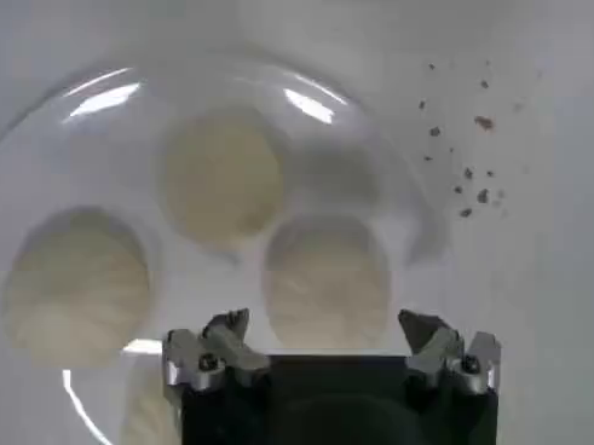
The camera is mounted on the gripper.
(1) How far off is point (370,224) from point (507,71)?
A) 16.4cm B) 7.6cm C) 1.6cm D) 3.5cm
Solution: A) 16.4cm
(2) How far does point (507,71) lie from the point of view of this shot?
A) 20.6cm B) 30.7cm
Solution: B) 30.7cm
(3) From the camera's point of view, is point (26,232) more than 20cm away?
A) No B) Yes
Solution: B) Yes
